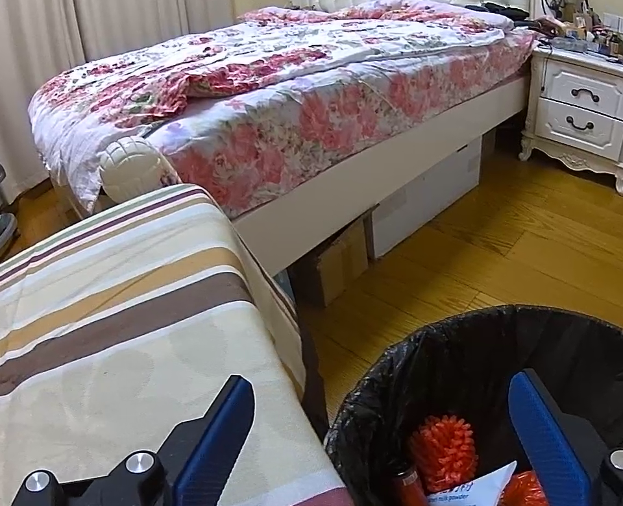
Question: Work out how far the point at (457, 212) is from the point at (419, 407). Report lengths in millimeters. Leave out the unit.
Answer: 1221

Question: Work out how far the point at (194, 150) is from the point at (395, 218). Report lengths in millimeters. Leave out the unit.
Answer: 745

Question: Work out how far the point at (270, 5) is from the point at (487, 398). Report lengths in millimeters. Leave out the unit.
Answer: 3394

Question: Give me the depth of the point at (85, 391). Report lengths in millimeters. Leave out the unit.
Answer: 187

